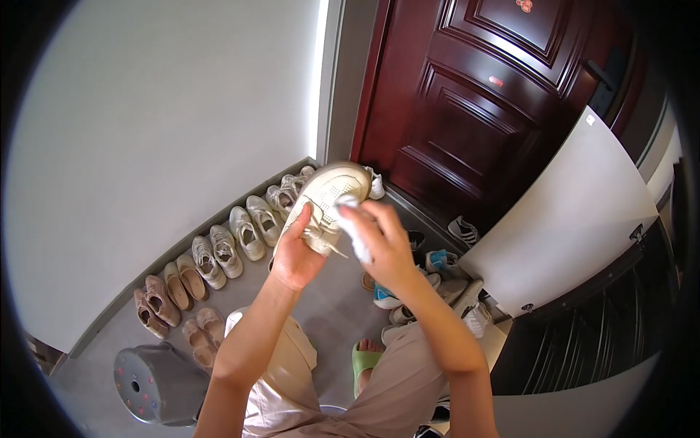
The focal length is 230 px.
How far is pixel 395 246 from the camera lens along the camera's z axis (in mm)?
278

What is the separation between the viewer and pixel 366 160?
3.920 feet

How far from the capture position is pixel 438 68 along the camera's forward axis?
0.664 meters

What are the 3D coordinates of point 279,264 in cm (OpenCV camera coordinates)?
(-9.6, 7.1, 31.1)

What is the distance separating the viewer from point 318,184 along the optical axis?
0.324 meters

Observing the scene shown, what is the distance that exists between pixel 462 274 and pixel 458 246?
0.610 ft

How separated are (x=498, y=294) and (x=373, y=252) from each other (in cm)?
74.4

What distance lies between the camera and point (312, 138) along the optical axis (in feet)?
3.465

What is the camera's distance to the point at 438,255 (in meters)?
0.806

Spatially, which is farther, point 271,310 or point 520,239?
point 520,239

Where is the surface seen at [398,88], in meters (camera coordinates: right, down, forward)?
(0.225, -0.540, 0.828)

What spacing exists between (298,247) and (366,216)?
0.109 m

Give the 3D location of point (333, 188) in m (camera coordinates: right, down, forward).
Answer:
(-0.016, -0.038, 0.315)

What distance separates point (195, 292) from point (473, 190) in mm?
1270

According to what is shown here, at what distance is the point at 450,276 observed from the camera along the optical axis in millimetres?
905

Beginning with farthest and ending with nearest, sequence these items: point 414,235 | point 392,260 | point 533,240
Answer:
point 414,235
point 533,240
point 392,260

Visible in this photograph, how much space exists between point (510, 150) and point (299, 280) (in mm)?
886

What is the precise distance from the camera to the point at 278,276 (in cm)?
31.0

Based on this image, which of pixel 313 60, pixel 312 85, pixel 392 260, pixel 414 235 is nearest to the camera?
pixel 392 260

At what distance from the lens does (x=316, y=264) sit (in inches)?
13.15

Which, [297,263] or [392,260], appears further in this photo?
[297,263]

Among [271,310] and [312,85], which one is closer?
[271,310]

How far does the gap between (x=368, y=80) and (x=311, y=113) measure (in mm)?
297
